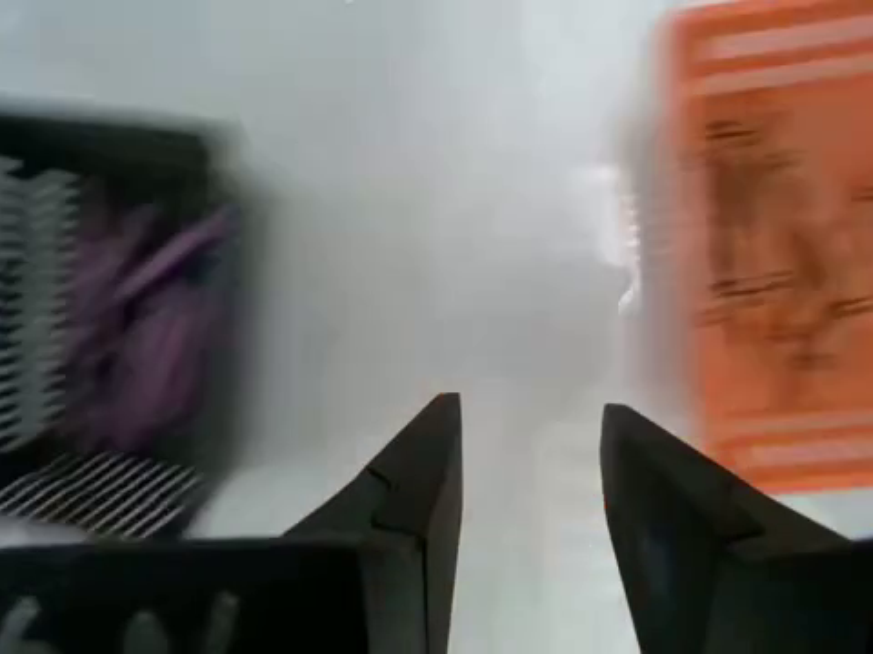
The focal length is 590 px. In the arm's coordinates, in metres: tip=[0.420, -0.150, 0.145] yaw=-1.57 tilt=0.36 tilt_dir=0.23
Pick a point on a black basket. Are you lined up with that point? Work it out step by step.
Black basket: pixel (13, 469)
Where the gripper would land: (531, 369)
Error right in the picture ≈ -0.216 m
Error up in the picture ≈ -0.043 m
Picture right, in the arm's axes = (cos(yaw), sin(yaw)) = (cos(-1.57), sin(-1.57)) = (0.001, -1.000)
Picture up, in the arm's axes = (-sin(yaw), cos(yaw)) = (1.000, 0.001)
Move = error right × picture right + error up × picture up = -0.216 × (0.001, -1.000) + (-0.043) × (1.000, 0.001) = (-0.043, 0.216) m
New position = tip + move = (0.420, -0.150) + (-0.043, 0.216) = (0.377, 0.066) m
Length of the move = √((-0.043)² + 0.216²) = 0.220 m
Lined up (within 0.02 m)? 0.220 ≥ 0.02, so no
